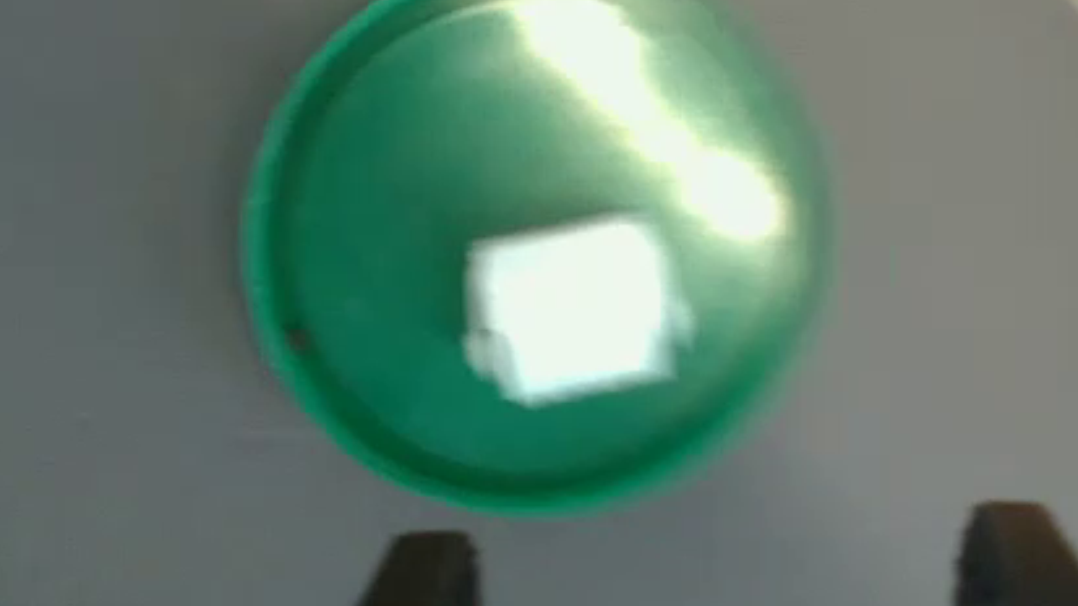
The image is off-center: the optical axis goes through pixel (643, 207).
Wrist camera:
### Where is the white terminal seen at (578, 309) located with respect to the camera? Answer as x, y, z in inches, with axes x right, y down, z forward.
[-0.4, 0.6, 9.8]

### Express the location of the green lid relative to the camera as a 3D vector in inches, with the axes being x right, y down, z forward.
[-0.8, -0.7, 9.8]

